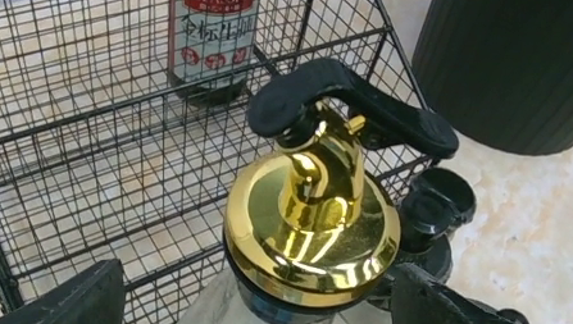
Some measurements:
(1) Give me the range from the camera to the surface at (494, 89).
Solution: 48.3 centimeters
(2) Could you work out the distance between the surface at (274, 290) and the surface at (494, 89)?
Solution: 42.8 centimeters
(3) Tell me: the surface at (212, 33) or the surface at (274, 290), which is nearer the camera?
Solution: the surface at (274, 290)
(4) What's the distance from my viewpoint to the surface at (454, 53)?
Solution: 49.7 centimeters
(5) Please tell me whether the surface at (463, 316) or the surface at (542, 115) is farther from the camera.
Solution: the surface at (542, 115)
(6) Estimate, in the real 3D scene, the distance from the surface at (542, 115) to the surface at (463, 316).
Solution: 42.9 centimeters
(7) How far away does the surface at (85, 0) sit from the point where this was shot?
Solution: 55.7 centimeters
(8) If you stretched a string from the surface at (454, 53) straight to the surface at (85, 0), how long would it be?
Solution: 35.9 centimeters
